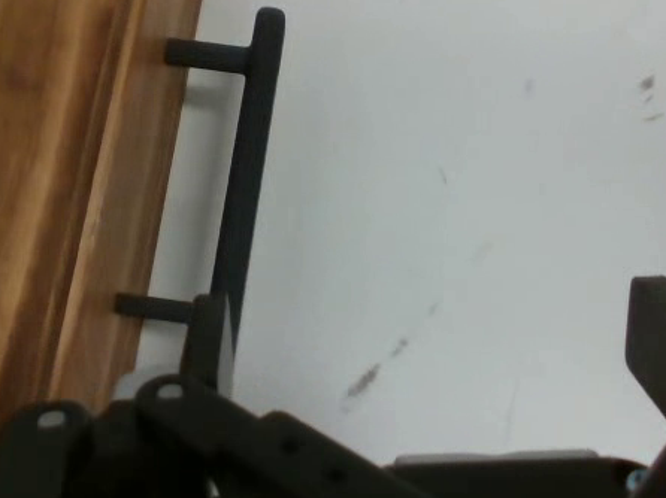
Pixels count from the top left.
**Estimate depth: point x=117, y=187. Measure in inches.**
14.1 inches.

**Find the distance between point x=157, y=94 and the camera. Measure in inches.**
16.1 inches.

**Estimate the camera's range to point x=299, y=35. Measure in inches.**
18.9 inches.

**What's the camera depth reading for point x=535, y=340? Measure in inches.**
17.1 inches.

